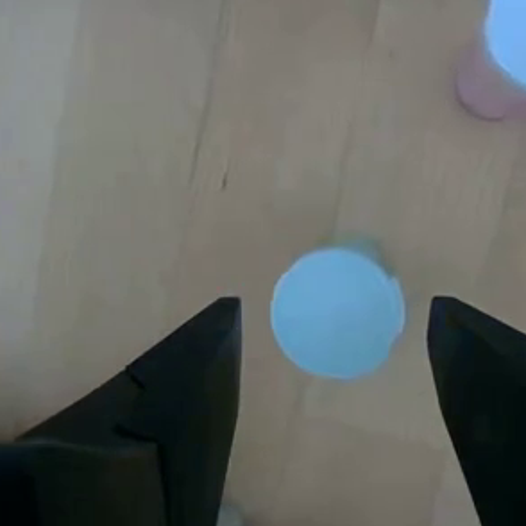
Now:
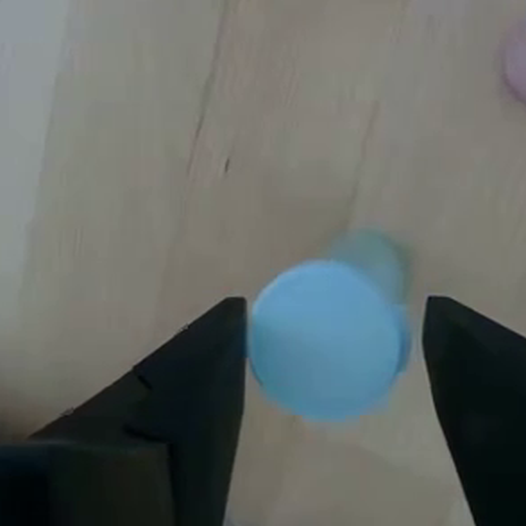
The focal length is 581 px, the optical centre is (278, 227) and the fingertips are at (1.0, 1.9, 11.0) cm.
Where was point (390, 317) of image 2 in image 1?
[391, 290]
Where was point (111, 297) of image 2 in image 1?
[119, 309]
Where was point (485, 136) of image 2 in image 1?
[445, 146]
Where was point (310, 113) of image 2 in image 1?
[295, 134]
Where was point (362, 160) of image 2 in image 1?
[343, 171]
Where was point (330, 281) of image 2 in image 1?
[338, 264]
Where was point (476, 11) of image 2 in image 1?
[430, 44]
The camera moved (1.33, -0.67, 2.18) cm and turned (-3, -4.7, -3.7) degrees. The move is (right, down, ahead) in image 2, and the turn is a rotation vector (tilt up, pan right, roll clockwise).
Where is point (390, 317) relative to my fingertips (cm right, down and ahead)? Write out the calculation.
In image 1: (391, 290)
Lens distortion: small
Without the rotation = (391, 290) rotated by (3, 4.7, 3.7) degrees = (437, 269)
Shift in y = 269 − 317 = -48 px
Pixels from centre = 269 − 227 = 42 px
Depth = (focal length × move down − pixels from centre × move ahead) ÷ shift = (581 × (-0.67) − 42 × 2.18) ÷ (-48) = (-389.27 − 91.56) ÷ (-48) = -480.83 ÷ (-48) = 10.0 cm
Right of the camera = (x − centre x) × depth ÷ focal length = (390 − 278) × 10.0 ÷ 581 = 1.9 cm
Down from the camera = (y − centre y) × depth ÷ focal length = (317 − 227) × 10.0 ÷ 581 = 1.5 cm
Offset = (right, down, depth) − fingertips = (1.9, 1.5, 10.0) − (1.0, 1.9, 11.0) = (0.9, -0.4, -1.0) cm
Between the fingers? yes
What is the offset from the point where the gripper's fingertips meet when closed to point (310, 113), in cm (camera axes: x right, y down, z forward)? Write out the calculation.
In image 1: (295, 134)
Lens distortion: small
Without the rotation = (295, 134) rotated by (3, 4.7, 3.7) degrees = (350, 105)
Shift in x = 350 − 310 = 40 px
Pixels from centre = 350 − 278 = 72 px
Depth = (focal length × move right − pixels from centre × move ahead) ÷ shift = (581 × 1.33 − 72 × 2.18) ÷ 40 = (772.73 − 156.96) ÷ 40 = 615.77 ÷ 40 = 15.4 cm
Right of the camera = (x − centre x) × depth ÷ focal length = (310 − 278) × 15.4 ÷ 581 = 0.8 cm
Down from the camera = (y − centre y) × depth ÷ focal length = (113 − 227) × 15.4 ÷ 581 = -3.0 cm
Offset = (right, down, depth) − fingertips = (0.8, -3.0, 15.4) − (1.0, 1.9, 11.0) = (-0.2, -4.9, 4.4) cm
Between the fingers? no
